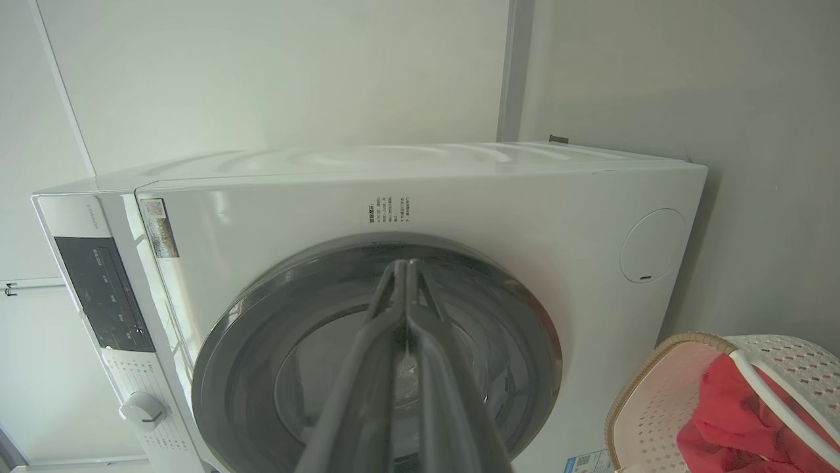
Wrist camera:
Operator: For the shortest reach from an image edge to the white dial, should the arm enter from the left or right edge?
[A] right
[B] left
Robot: B
Operator: If the goal is to get the white dial nearer the photo's vertical midline, should I tap its left or right side?
[A] right
[B] left
Robot: B
